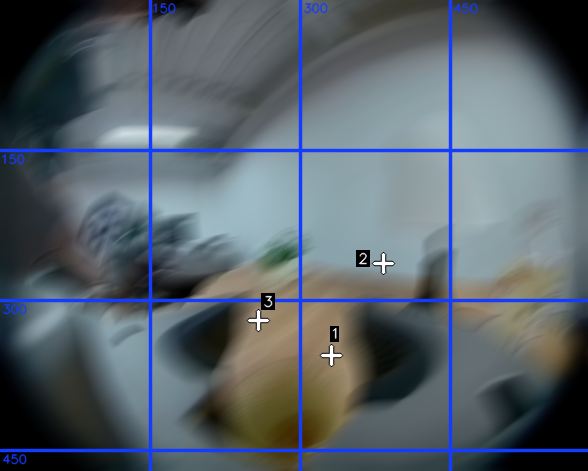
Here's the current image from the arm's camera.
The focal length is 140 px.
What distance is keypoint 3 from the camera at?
285 mm

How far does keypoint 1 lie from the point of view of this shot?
175 mm

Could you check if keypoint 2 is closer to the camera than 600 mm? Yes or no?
No

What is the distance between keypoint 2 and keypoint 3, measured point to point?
883 mm

